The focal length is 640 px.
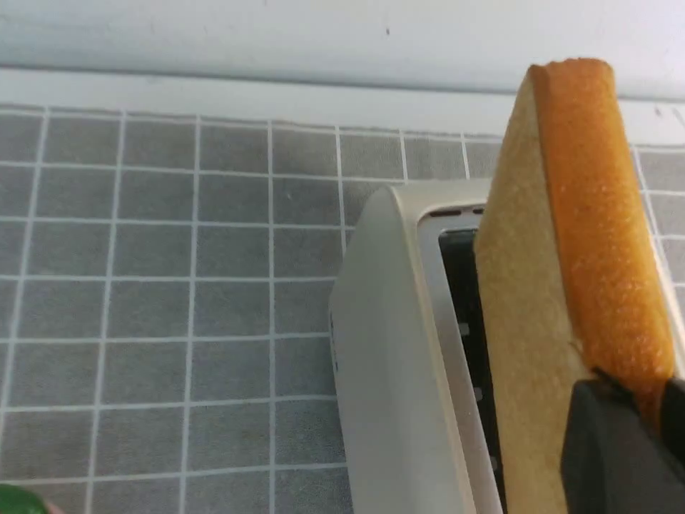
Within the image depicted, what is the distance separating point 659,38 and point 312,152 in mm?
274

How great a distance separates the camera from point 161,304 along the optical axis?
41.6 cm

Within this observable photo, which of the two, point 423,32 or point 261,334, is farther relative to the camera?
point 423,32

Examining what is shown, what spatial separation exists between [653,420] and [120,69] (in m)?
0.49

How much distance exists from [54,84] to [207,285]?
187mm

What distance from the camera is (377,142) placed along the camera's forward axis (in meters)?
0.51

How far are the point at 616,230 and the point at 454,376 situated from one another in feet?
0.40

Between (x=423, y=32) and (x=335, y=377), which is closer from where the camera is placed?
(x=335, y=377)

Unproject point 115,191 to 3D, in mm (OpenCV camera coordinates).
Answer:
(-151, -44, 445)

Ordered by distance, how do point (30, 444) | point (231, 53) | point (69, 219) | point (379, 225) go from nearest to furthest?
point (379, 225)
point (30, 444)
point (69, 219)
point (231, 53)

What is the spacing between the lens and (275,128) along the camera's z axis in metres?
0.50

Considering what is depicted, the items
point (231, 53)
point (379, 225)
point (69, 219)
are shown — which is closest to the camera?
point (379, 225)

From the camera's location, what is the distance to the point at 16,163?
440 millimetres

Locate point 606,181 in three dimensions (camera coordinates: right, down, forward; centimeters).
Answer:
(5.5, -1.6, 13.1)

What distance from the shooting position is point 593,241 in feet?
0.42

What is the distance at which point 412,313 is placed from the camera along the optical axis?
24.9 centimetres

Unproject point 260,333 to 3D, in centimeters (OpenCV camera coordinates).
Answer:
(-5.2, 4.9, 41.2)

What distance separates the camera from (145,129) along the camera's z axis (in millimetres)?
472

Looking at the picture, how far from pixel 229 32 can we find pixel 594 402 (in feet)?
1.49

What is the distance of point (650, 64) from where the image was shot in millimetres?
496

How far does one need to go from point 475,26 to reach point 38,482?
1.329 ft

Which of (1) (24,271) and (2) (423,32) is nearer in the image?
(1) (24,271)

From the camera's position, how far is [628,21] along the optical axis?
0.46 meters
